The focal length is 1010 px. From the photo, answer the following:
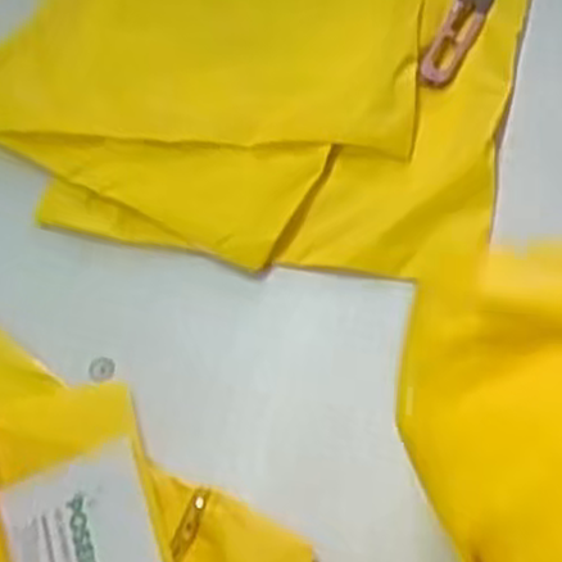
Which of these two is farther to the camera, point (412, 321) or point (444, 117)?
point (444, 117)

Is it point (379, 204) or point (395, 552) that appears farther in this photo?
point (379, 204)

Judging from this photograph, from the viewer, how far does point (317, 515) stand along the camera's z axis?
1.678 ft

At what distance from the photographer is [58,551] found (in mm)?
487

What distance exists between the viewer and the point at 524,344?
0.40 meters

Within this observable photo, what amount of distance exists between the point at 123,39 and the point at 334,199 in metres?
0.18

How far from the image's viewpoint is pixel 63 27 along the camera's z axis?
0.67 meters

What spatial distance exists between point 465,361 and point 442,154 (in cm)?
21.7

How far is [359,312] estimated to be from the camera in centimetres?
54.7

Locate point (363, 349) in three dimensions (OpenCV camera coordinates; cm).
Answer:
(4.4, 3.6, 53.9)

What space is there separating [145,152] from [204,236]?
7.6cm

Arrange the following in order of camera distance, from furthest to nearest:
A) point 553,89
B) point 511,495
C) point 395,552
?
point 553,89 → point 395,552 → point 511,495

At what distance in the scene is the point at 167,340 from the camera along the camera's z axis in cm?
56.6

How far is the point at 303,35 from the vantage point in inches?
25.66

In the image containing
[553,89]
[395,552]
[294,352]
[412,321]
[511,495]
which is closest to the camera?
[511,495]

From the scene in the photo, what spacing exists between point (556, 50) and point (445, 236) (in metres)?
0.15

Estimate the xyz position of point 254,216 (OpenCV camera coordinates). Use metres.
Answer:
(-0.015, -0.037, 0.574)

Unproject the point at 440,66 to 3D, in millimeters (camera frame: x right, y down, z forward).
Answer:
(101, -135, 626)

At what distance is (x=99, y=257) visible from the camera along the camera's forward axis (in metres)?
0.59

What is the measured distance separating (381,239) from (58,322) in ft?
0.62

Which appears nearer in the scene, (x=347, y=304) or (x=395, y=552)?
(x=395, y=552)

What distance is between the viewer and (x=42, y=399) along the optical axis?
0.54 m

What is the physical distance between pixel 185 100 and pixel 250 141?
5.5cm
